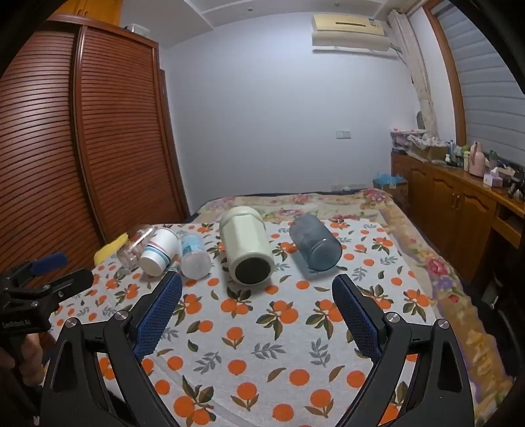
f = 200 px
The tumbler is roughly 61 mm across.
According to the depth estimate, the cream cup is 291 mm from the camera.
